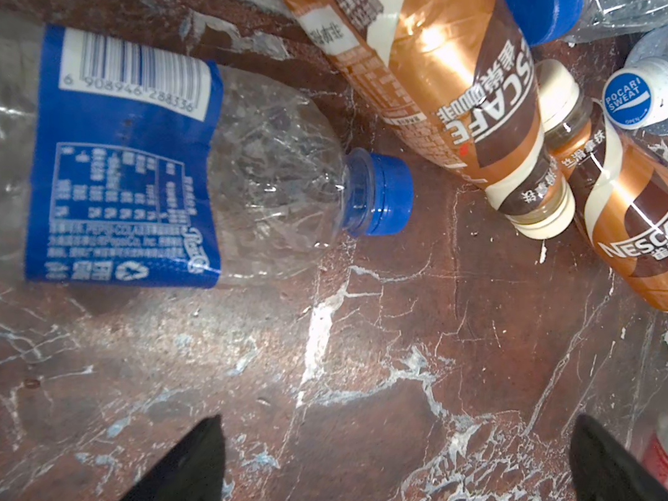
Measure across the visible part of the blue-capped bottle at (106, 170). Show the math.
Physical span ≈ 5.7 cm
Edge pixels: (104, 282), (109, 38)
Span in the image = sqrt((109 - 104)^2 + (282 - 38)^2) = 244 px
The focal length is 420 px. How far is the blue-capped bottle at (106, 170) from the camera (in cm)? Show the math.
Distance from the camera = focal length * physical span / span in the image = 420 * 5.7 / 244 = 9.8 cm
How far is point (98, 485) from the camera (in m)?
0.151
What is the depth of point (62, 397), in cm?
14.1
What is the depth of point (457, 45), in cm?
12.5
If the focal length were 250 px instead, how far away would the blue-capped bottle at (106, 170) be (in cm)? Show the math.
Distance from the camera = focal length * physical span / span in the image = 250 * 5.7 / 244 = 5.8 cm
